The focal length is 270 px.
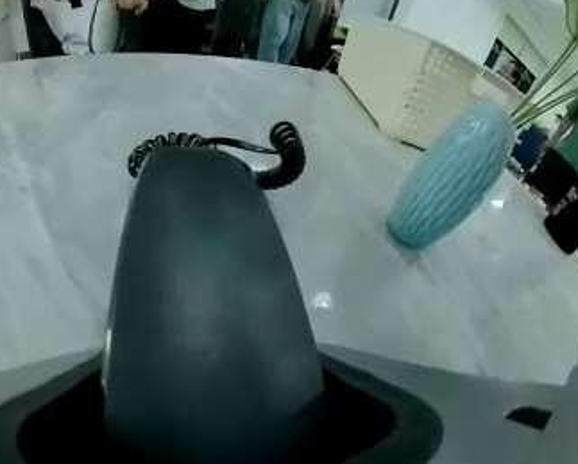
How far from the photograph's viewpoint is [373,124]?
15.52 inches

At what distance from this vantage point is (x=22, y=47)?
135.2 centimetres

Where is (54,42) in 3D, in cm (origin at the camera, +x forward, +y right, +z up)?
(143.8, -191.3, 170.1)

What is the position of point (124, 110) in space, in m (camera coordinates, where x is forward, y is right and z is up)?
(0.223, -0.161, 0.126)

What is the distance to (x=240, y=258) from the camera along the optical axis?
89mm

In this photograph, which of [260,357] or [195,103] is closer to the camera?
[260,357]

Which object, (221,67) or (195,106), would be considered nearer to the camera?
(195,106)

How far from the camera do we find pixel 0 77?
0.645 feet

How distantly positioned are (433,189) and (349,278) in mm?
86

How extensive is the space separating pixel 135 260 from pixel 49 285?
7.8 cm

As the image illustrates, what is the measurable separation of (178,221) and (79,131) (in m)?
0.192

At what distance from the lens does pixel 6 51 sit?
120.1cm

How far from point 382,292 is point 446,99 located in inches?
11.45

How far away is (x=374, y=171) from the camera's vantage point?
29.4cm

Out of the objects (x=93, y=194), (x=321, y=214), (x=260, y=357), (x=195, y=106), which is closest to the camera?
(x=260, y=357)

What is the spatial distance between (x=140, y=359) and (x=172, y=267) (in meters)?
0.029

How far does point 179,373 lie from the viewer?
6.3 cm

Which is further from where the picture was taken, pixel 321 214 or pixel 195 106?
pixel 195 106

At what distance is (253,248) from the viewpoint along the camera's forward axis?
9.5 centimetres

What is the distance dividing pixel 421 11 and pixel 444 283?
4338 mm

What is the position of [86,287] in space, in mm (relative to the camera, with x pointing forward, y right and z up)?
(111, -101, -31)

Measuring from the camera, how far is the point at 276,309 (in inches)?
3.37

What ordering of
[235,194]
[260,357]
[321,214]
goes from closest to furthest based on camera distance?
[260,357] → [235,194] → [321,214]
